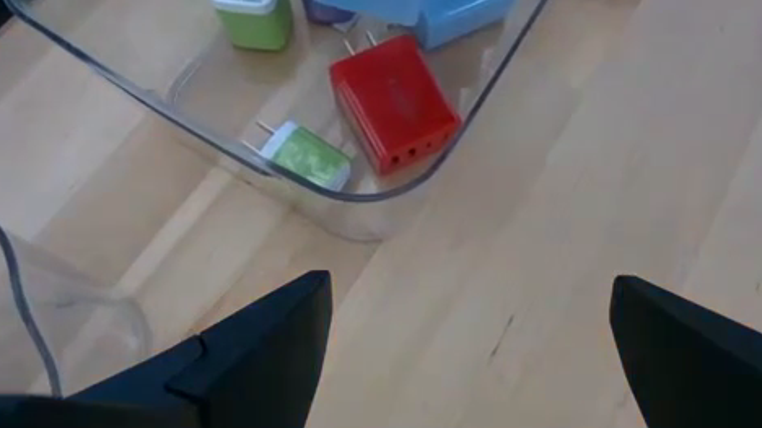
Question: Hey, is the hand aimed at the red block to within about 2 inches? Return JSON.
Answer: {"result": true}

